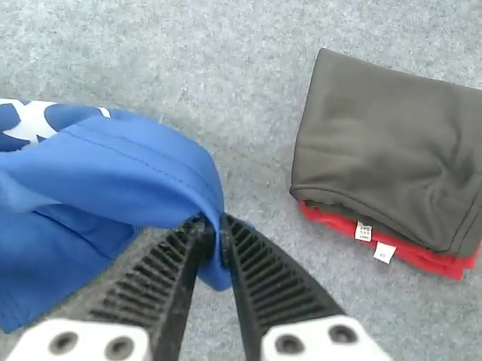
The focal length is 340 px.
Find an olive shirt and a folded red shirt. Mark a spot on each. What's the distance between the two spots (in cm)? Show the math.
Olive shirt: pixel (383, 142), depth ≈ 28.6 cm
Folded red shirt: pixel (422, 259), depth ≈ 29.9 cm
Gap in the image plane ≈ 10.8 cm
Depth gap = 29.9 - 28.6 = 1.3 cm
Distance = sqrt(gap in the image plane^2 + depth gap^2) = sqrt(10.8^2 + 1.3^2) = 10.9 cm
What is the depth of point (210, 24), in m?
0.339
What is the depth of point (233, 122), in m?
0.325
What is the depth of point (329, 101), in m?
0.302
